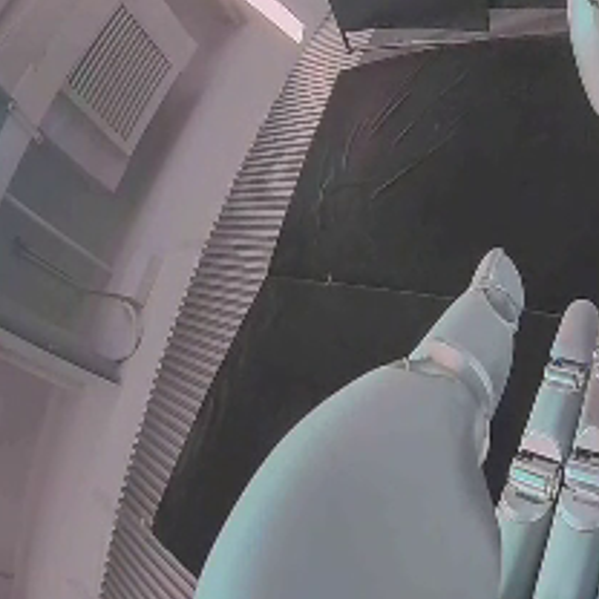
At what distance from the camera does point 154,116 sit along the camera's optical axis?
222.7cm

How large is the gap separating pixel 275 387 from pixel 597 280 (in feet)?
2.733

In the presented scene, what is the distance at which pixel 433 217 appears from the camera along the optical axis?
919 mm

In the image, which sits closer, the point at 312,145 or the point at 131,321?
the point at 312,145

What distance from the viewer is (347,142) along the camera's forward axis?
1.280 m

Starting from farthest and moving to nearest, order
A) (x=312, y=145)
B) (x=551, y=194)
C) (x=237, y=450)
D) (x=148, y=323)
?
1. (x=148, y=323)
2. (x=312, y=145)
3. (x=237, y=450)
4. (x=551, y=194)

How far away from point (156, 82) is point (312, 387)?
1.804m

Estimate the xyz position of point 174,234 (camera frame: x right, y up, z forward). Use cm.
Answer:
(-60.5, 25.3, 191.0)

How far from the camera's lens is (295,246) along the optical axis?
126.8 centimetres

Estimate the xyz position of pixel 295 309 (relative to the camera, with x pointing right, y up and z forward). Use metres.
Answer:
(-0.013, -0.022, 1.145)

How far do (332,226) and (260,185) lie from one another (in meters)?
0.557

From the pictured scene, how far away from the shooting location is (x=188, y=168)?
2025 millimetres

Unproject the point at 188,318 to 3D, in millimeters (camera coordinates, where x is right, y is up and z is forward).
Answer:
(-457, -50, 1638)

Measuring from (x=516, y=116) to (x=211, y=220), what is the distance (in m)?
1.339

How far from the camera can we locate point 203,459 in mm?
1206

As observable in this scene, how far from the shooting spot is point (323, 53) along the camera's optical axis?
1757 mm

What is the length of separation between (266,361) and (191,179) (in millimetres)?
1132

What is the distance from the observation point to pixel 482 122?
92.5 cm

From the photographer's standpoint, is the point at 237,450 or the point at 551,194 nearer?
the point at 551,194

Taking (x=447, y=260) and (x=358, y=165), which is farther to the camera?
(x=358, y=165)

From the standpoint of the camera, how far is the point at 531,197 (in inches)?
29.33

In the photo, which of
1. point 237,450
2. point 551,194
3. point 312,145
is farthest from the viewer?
point 312,145

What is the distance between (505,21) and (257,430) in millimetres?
1257
